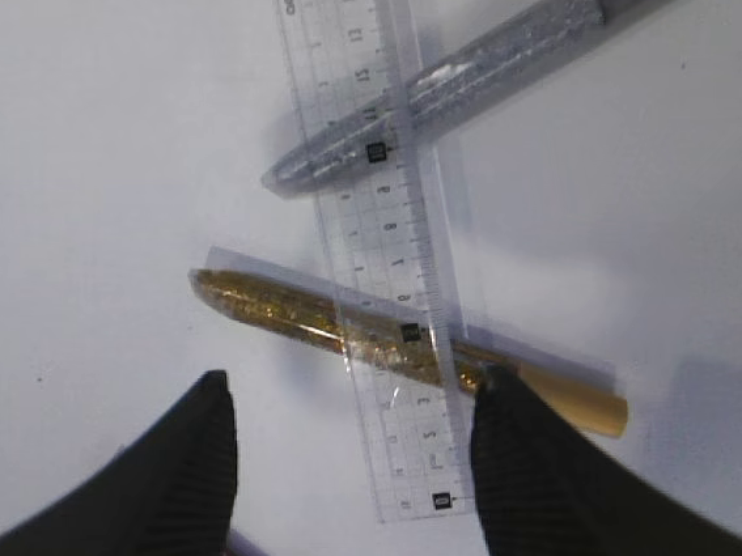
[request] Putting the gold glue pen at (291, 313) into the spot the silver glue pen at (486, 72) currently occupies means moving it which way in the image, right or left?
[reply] right
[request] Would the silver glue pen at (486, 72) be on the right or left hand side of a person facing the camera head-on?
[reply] left
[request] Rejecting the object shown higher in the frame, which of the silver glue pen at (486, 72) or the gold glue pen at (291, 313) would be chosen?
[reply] the gold glue pen
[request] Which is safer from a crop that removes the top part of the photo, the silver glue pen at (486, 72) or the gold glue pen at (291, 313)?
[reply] the gold glue pen
